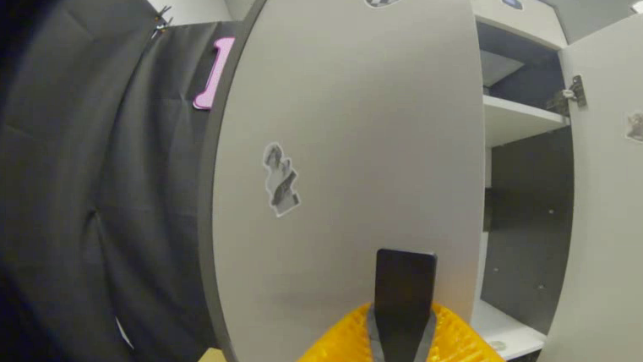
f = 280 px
[request] What depth does the camera see the shelf at (520, 117) at?
[reply] 31 cm
[request] which of the point at (613, 172) and the point at (509, 290) does the camera see from farther away
[reply] the point at (509, 290)
[request] Is the point at (572, 16) more distant from the camera than 10 cm?
[reply] yes
[request] Distance of the point at (512, 16) from the lens?
[reply] 27 cm
[request] Checking: how far is the point at (220, 2) from my camera right now?
[reply] 159 cm
[request] What's nearer the camera in this picture, the point at (304, 114) or the point at (525, 121)?
[reply] the point at (304, 114)
